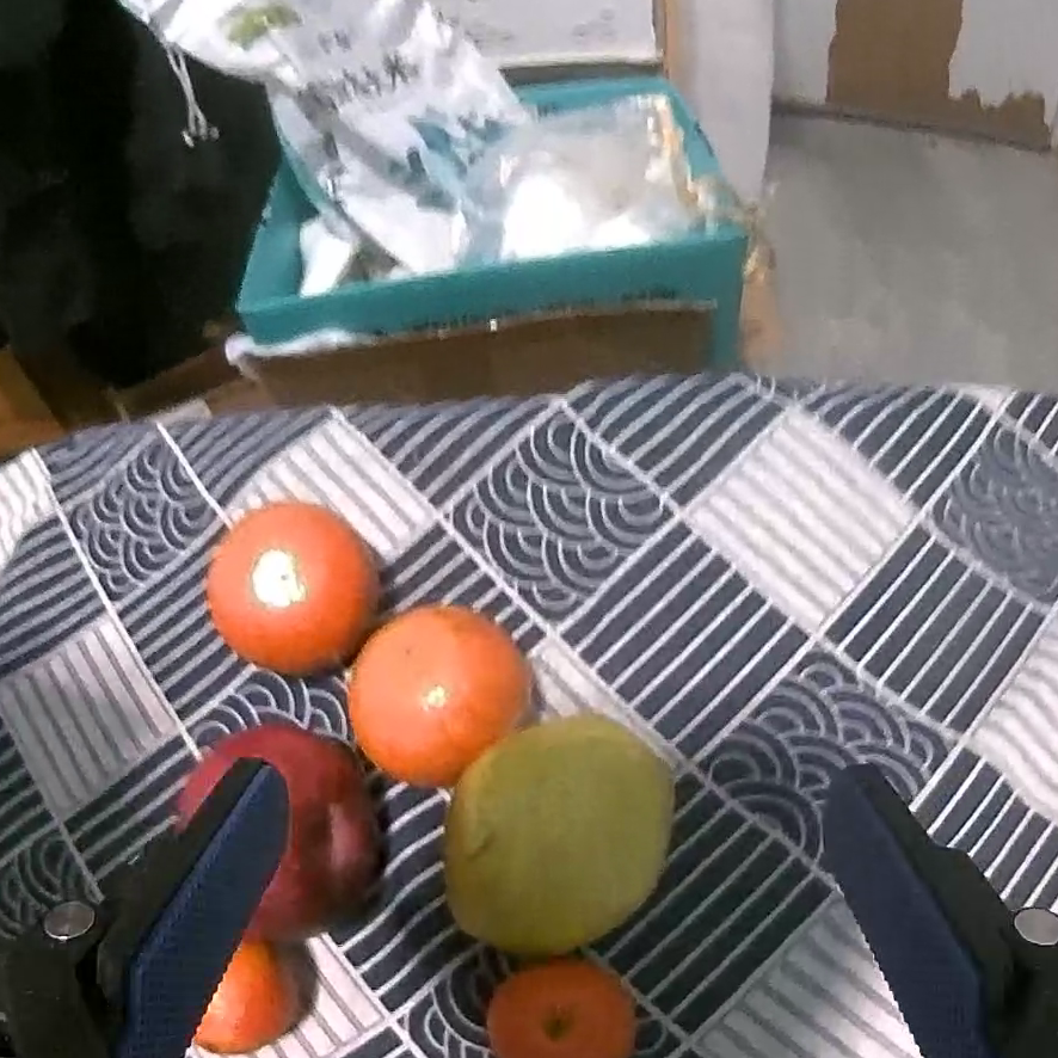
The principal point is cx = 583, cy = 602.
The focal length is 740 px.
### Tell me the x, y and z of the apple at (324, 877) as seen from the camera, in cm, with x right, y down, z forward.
-6.9, 9.1, 20.1

